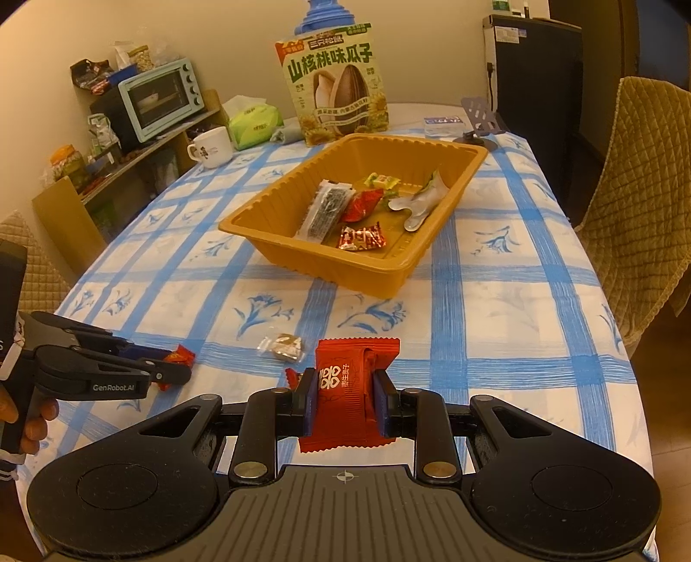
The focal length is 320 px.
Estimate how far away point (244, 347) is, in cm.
28.1
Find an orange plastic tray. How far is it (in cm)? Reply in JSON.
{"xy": [270, 219], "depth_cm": 36.1}
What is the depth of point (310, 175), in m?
0.398
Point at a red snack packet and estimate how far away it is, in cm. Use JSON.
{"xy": [346, 363], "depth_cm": 14.1}
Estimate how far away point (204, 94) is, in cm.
124.4
